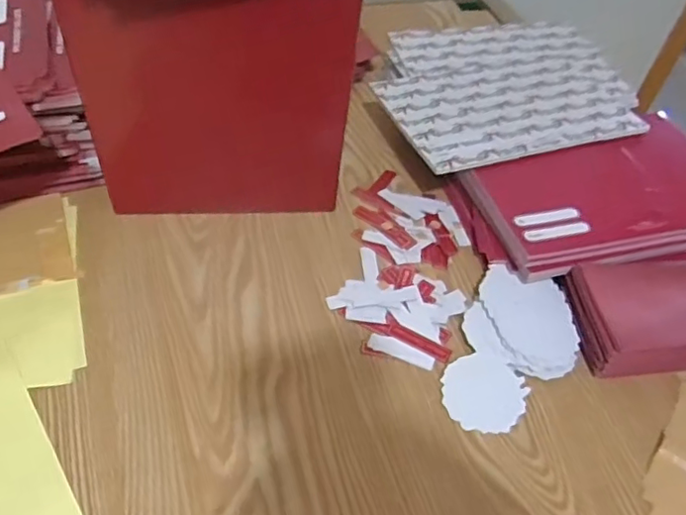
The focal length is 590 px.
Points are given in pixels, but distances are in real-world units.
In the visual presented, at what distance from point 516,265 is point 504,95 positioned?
0.724 feet

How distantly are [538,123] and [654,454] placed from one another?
338mm

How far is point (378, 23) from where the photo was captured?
85.4 cm

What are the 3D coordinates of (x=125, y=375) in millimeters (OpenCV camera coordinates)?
(-178, 97, 465)

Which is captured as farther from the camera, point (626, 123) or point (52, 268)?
point (626, 123)

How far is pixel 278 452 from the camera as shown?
0.44 meters

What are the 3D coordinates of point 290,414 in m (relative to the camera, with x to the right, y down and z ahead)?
(-0.042, 0.126, 0.459)

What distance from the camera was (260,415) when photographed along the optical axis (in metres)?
0.46

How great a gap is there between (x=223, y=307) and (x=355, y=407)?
0.488ft

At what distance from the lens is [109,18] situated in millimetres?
444

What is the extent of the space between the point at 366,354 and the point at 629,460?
0.22 meters

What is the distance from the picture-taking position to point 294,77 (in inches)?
20.45

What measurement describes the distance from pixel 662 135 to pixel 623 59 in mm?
648

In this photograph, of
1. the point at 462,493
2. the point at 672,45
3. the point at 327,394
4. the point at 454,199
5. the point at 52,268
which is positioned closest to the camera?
the point at 462,493

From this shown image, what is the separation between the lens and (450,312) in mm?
531

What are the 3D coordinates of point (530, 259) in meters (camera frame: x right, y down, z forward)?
(0.161, 0.004, 0.522)

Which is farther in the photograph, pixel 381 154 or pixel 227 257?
pixel 381 154

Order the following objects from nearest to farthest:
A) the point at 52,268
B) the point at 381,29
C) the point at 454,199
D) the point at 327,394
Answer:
the point at 327,394, the point at 52,268, the point at 454,199, the point at 381,29

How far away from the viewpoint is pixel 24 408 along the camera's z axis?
1.423 ft

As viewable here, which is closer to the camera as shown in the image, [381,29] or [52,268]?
[52,268]

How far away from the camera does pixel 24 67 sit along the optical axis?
21.01 inches

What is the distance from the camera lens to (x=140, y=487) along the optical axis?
406mm

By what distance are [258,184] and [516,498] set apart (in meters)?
0.37
